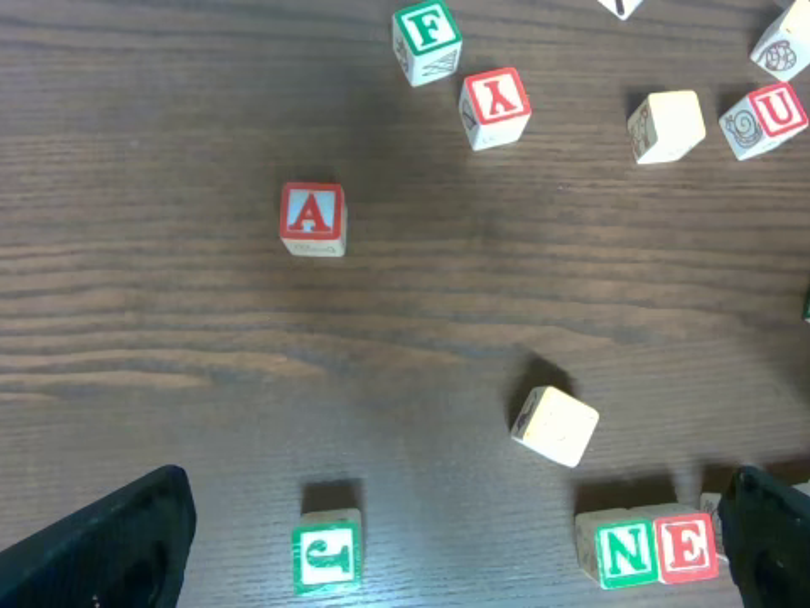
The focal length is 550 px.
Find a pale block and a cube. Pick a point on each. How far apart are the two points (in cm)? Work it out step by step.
Pale block: pixel (669, 117), depth ~ 30.7 cm
Cube: pixel (427, 41), depth ~ 29.9 cm
Gap across the image ~ 14.1 cm
Depth gap = 30.7 - 29.9 = 0.8 cm
Total distance = sqrt(gap across the image**2 + depth gap**2) = sqrt(14.1**2 + 0.8**2) = 14.1 cm
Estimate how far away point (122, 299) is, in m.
0.286
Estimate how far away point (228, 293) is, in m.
0.293
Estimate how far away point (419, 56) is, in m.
0.298
